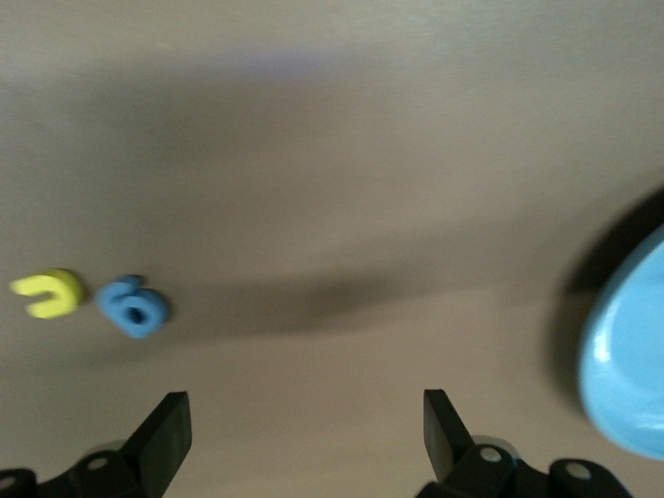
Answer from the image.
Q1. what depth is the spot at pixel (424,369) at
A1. About 243 mm.

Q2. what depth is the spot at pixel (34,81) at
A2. About 166 mm.

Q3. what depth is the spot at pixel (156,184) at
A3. About 187 mm.

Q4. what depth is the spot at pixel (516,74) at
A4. About 173 mm.

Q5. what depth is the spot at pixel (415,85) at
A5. About 173 mm.

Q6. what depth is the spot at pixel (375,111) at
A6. About 177 mm.

